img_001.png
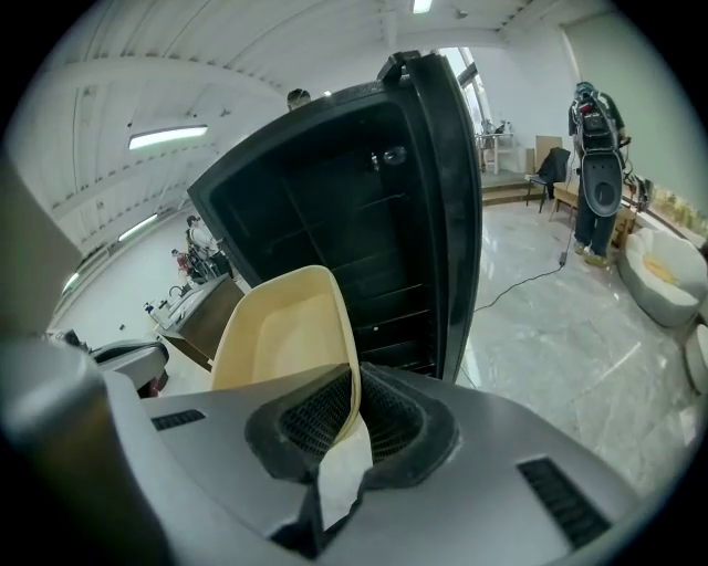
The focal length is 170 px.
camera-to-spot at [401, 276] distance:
15.0 in.
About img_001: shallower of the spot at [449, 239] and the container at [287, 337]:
The container at [287, 337].
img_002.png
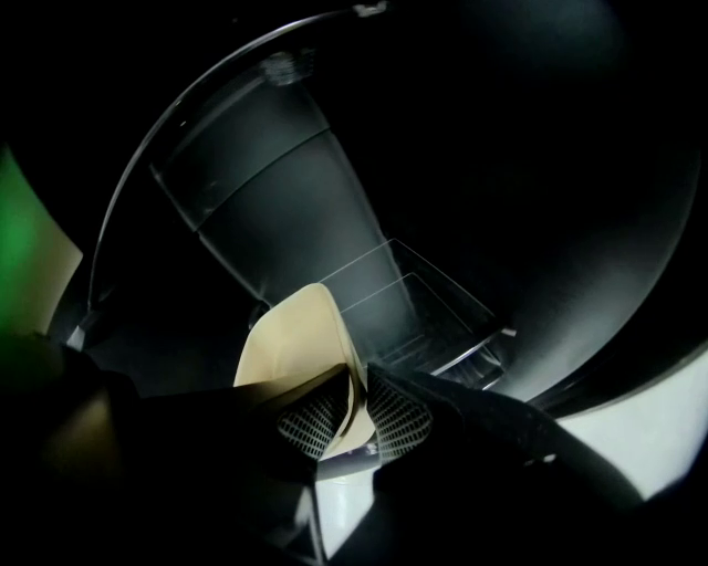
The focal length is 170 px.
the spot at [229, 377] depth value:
8.0 in.
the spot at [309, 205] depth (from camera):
9.3 in.
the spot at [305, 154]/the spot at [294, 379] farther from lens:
The spot at [305, 154].
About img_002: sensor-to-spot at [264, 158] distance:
7.4 in.
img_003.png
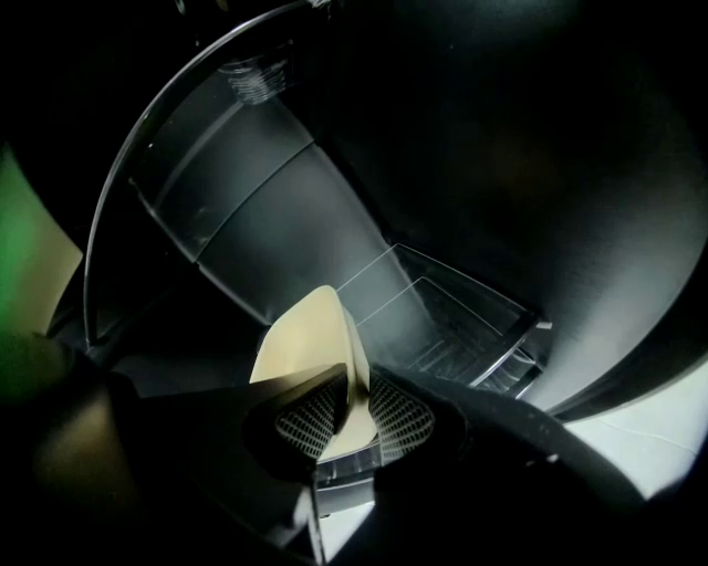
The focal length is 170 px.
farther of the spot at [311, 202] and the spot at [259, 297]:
The spot at [259, 297].
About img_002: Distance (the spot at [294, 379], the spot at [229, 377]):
9.1 in.
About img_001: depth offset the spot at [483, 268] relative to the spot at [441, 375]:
27.1 in.
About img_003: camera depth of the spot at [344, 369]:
3.8 in.
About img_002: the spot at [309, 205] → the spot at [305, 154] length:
2.9 in.
